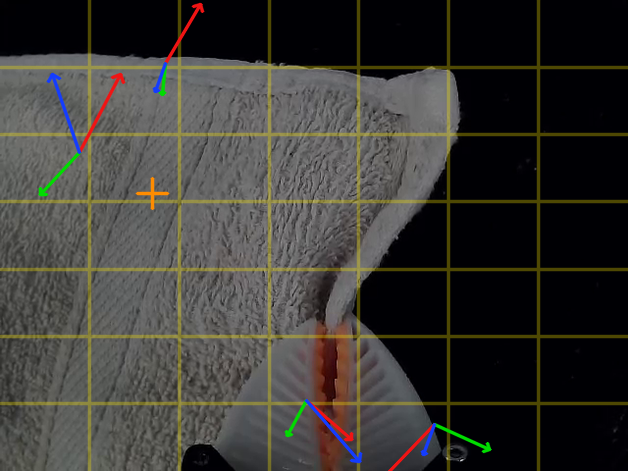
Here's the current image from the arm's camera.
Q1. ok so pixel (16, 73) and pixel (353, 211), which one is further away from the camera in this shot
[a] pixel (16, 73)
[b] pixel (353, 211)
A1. a

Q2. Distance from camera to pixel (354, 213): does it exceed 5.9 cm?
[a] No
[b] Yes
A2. b

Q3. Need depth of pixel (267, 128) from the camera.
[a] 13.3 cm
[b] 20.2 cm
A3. a

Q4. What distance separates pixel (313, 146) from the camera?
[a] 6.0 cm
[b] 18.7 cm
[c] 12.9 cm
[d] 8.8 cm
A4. c

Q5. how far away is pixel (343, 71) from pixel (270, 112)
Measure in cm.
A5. 2.2 cm

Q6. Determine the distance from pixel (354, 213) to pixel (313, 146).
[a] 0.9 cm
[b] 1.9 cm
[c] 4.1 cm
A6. b

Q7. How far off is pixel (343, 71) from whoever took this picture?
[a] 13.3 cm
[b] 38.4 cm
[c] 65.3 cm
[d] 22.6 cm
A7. a

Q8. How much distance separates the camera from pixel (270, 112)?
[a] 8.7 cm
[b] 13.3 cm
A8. b

